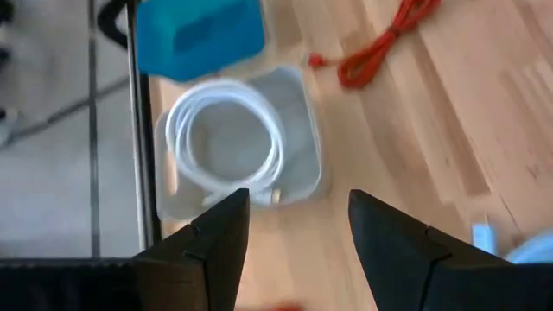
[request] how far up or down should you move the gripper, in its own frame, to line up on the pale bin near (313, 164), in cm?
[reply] 7.0 cm down
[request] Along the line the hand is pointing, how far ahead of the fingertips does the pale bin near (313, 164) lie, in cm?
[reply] Approximately 22.7 cm
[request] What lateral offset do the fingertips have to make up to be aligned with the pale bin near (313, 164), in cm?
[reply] 3.2 cm to the right
